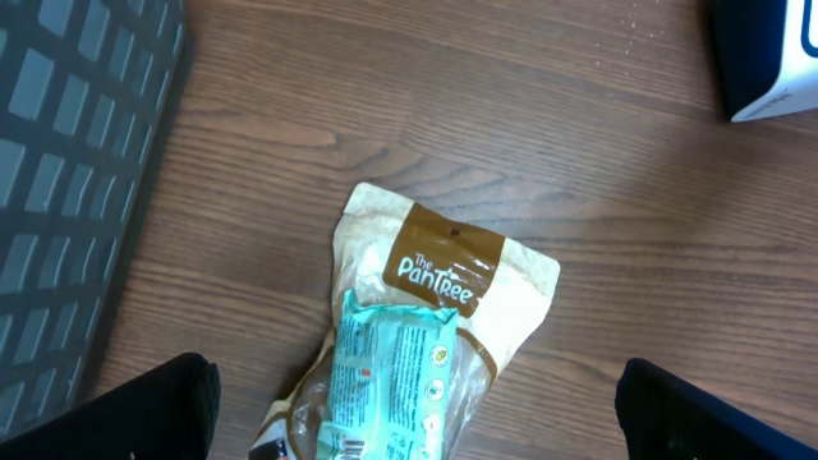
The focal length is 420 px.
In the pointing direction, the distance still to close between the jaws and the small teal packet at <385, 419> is 103 mm.
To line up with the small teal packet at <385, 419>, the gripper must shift left.
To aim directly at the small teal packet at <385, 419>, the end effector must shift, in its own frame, down.
